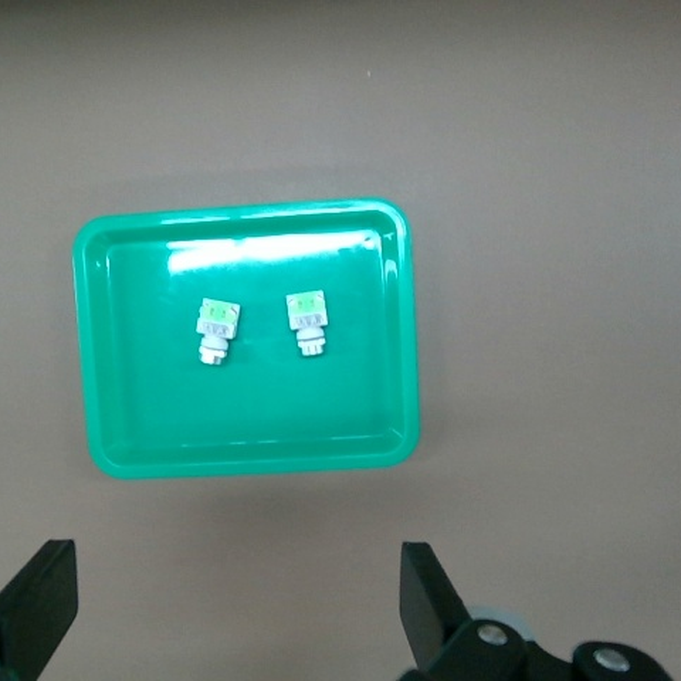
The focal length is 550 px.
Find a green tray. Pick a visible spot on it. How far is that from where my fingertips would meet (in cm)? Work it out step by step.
Where the fingertips would meet: at (240, 554), depth ≈ 16.4 cm
Green tray: at (275, 410), depth ≈ 57.5 cm
Ahead = object depth - fingertip depth = 57.5 - 16.4 = 41.1 cm
Right of the fingertips ≈ 1.1 cm
Down from the fingertips ≈ 0.5 cm
Total distance = √(ahead² + right² + down²) = √(41.1² + 1.1² + 0.5²) = 41.1 cm
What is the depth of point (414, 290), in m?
0.562
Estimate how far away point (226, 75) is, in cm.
55.2
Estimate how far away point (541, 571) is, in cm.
57.7
